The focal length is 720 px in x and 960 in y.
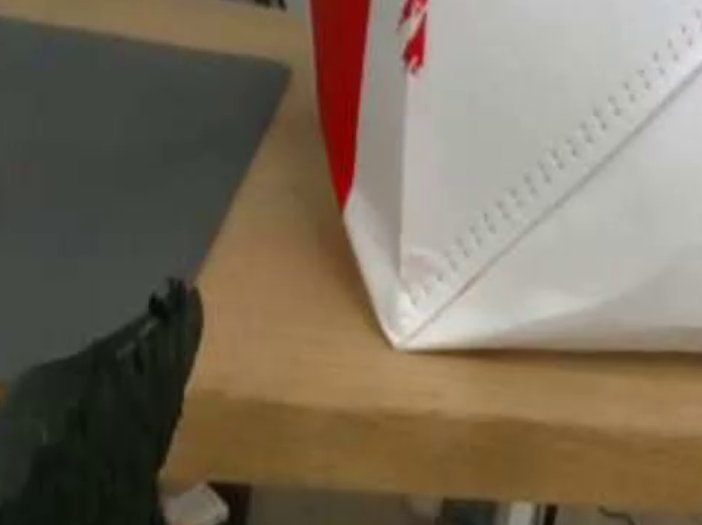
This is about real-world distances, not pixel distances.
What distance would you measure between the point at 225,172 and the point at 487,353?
0.548 ft

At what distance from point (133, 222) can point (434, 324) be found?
0.128m

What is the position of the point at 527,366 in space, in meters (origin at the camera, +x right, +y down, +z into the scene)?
(0.054, 0.024, 0.213)

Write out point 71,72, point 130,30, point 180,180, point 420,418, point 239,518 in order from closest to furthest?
1. point 420,418
2. point 180,180
3. point 71,72
4. point 130,30
5. point 239,518

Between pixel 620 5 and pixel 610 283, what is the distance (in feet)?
0.201

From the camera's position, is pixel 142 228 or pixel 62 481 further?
pixel 142 228

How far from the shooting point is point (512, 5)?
0.660ft

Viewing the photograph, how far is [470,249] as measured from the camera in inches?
8.41

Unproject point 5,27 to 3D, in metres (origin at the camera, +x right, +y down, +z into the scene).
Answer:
(-0.234, -0.120, 0.525)

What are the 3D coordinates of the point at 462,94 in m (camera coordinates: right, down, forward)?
(0.033, -0.036, 0.208)

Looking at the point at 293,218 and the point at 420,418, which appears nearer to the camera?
the point at 420,418

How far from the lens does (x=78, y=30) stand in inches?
21.65

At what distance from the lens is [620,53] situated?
200mm

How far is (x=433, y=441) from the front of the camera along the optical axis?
0.627 ft

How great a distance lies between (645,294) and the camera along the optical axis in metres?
0.212

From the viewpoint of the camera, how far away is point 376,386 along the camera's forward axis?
19.8cm

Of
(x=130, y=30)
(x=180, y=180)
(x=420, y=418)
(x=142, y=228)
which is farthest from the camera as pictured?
(x=130, y=30)

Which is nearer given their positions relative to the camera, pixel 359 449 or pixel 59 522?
pixel 59 522

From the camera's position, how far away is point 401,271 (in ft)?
0.713

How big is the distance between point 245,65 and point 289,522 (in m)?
0.965

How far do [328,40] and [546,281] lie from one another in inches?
3.87

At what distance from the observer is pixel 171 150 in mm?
356

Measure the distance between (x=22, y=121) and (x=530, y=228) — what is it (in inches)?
10.39
